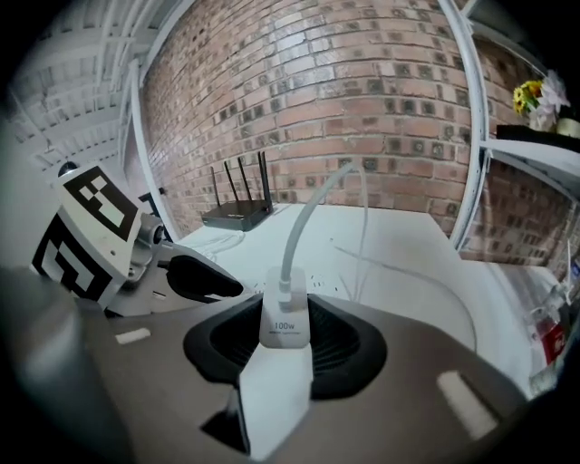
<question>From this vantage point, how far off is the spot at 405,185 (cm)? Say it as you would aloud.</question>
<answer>Thirty-four centimetres.</answer>
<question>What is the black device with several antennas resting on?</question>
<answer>It is resting on a white table.</answer>
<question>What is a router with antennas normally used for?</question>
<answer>It is normally used to provide a wireless internet connection to nearby devices.</answer>
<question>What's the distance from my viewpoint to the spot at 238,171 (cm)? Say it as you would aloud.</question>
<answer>Sixty-two centimetres.</answer>
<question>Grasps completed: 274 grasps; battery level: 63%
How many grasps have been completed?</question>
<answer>274 grasps have been completed.</answer>
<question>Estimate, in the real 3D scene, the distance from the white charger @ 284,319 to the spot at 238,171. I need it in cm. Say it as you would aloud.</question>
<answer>Sixty-eight centimetres.</answer>
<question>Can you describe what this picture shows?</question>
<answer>A gripper's wrist camera view shows a white charger with a cable held in front of a white table, with a black router on the table and a brick wall behind it.</answer>
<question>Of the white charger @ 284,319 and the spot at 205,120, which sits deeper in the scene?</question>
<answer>The spot at 205,120.</answer>
